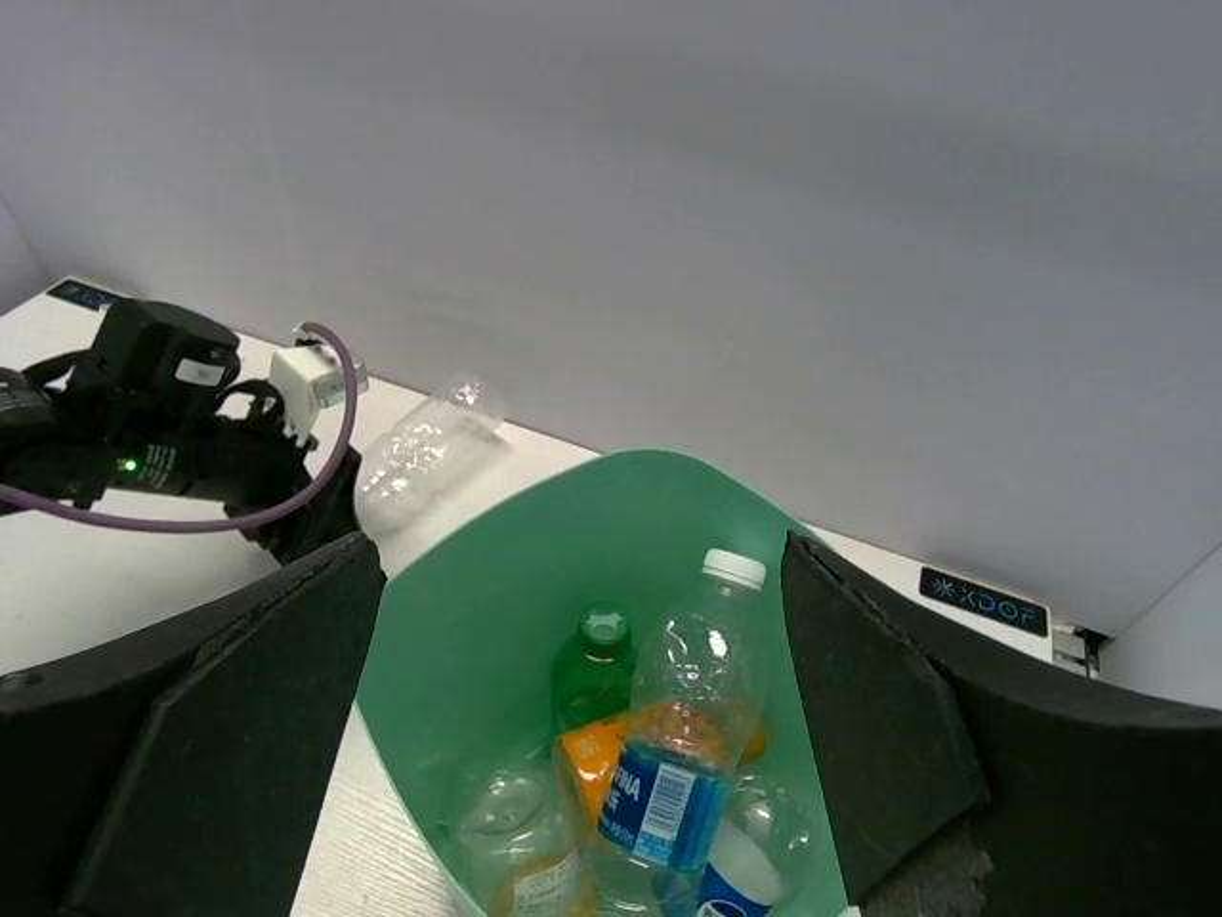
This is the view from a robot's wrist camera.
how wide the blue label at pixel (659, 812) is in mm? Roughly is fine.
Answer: The blue label at pixel (659, 812) is roughly 54 mm across.
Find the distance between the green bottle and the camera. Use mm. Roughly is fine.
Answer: The z-distance from the camera to the green bottle is 431 mm.
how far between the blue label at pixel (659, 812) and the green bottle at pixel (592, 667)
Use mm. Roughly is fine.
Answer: Taking depth into account, the blue label at pixel (659, 812) and the green bottle at pixel (592, 667) are 103 mm apart.
